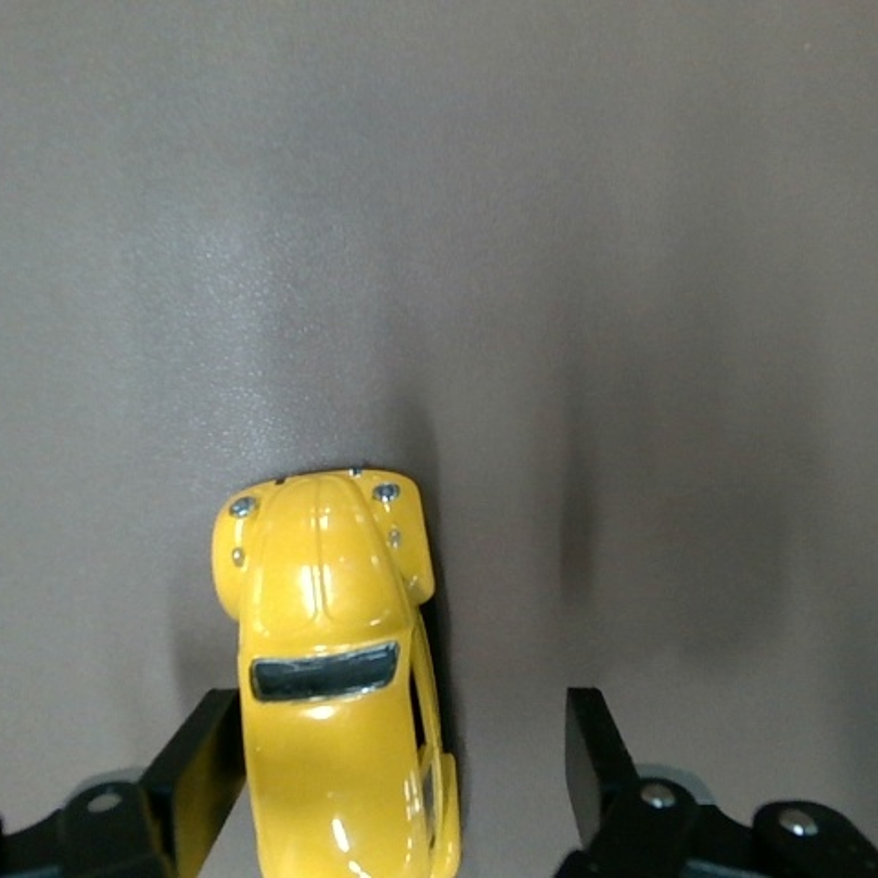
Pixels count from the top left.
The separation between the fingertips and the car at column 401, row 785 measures 25 mm.
